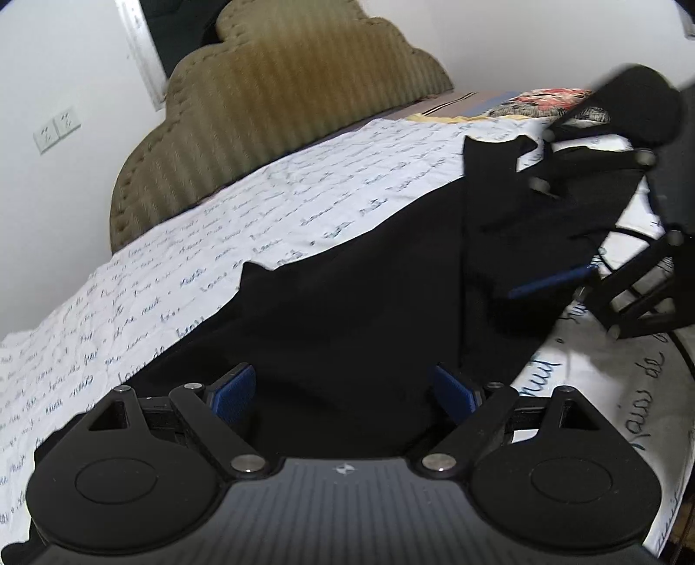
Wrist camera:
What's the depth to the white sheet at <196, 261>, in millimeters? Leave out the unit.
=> 434
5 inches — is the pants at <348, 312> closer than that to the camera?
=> no
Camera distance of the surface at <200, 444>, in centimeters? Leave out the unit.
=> 6.8
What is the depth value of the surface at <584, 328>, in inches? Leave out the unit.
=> 6.2
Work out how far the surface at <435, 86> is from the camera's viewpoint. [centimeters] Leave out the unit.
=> 154.4
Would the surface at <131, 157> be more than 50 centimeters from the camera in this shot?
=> yes
